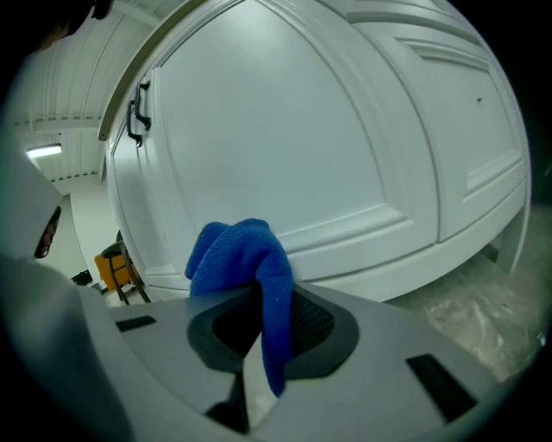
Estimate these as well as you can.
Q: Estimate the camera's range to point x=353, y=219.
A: 9.2cm.
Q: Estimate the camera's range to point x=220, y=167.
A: 11.5cm.
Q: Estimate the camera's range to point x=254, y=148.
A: 10.2cm.
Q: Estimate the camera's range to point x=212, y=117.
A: 10.4cm.
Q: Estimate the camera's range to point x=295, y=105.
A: 8.4cm.
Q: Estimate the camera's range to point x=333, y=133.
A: 8.3cm.
